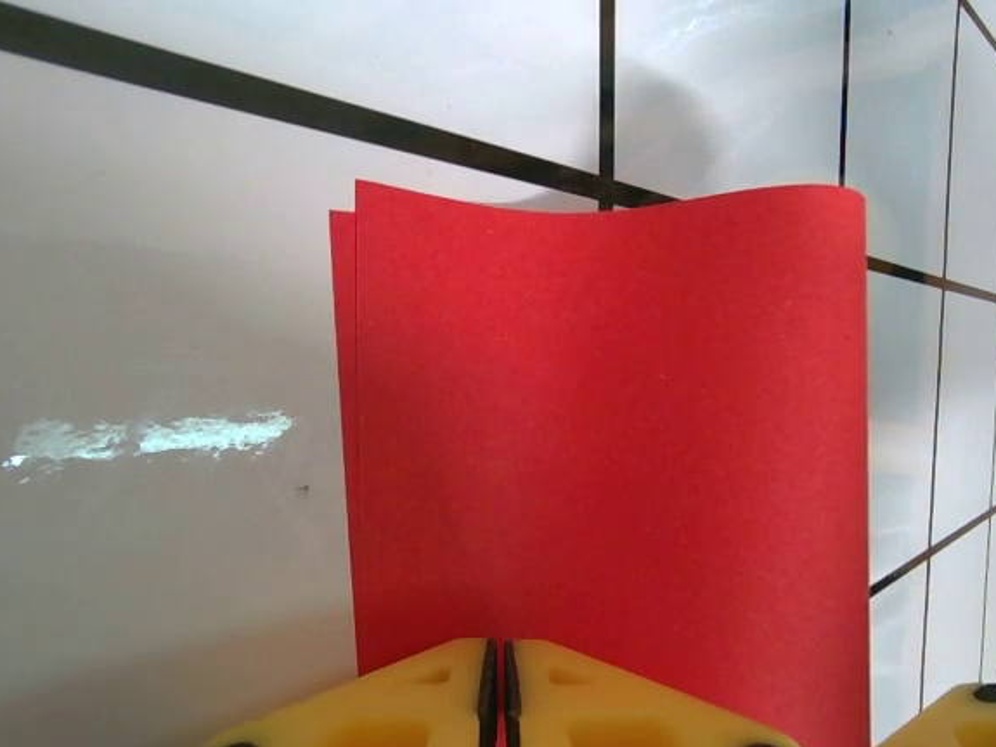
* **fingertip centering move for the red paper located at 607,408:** Right 16 mm and up 29 mm.
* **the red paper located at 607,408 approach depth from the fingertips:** 24 mm.
